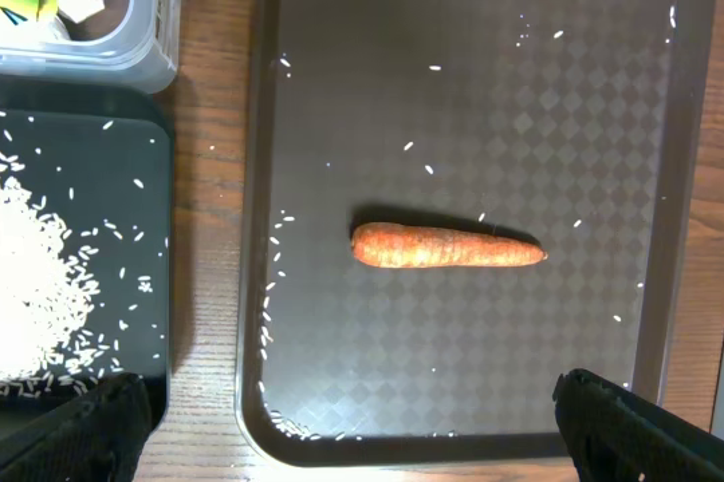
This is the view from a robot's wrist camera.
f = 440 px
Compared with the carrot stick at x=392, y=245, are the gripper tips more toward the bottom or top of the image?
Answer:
bottom
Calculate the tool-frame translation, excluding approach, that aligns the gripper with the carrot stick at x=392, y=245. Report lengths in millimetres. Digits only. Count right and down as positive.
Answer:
(26, 45)
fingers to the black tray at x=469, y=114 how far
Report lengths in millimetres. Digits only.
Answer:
233
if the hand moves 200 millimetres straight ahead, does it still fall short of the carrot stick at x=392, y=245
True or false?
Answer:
false
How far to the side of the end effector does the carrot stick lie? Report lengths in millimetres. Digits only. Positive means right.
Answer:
26
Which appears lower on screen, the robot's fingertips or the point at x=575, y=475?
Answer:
the point at x=575, y=475
